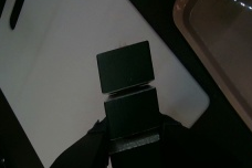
Tip to tip, the dark sushi roll located at <127, 69> measures about 0.03 m.
A straight line from the white cutting board located at <60, 61> to the pink tray located at <231, 28> would be 0.26 m long.
